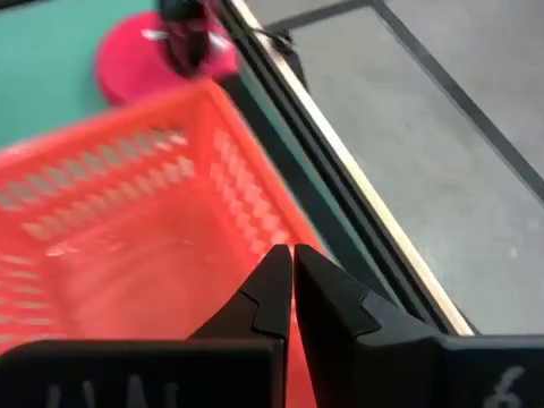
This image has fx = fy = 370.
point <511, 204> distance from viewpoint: 1298 mm.
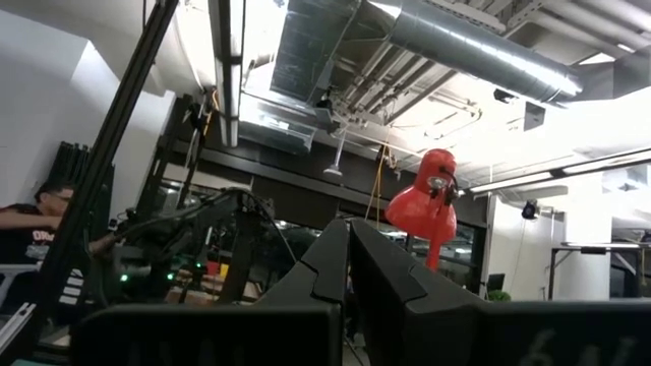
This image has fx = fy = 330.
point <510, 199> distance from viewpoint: 4639 mm.
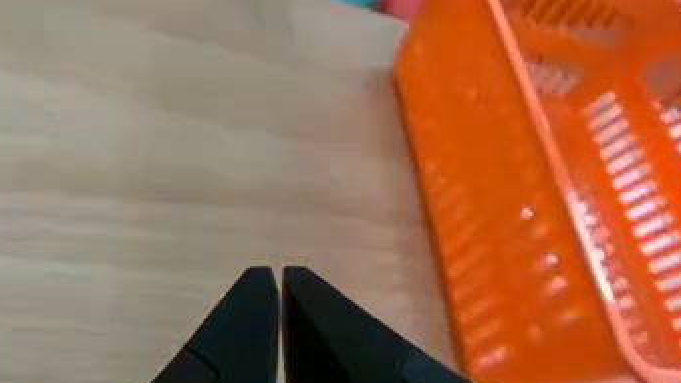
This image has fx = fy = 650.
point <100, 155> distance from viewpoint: 158 mm.
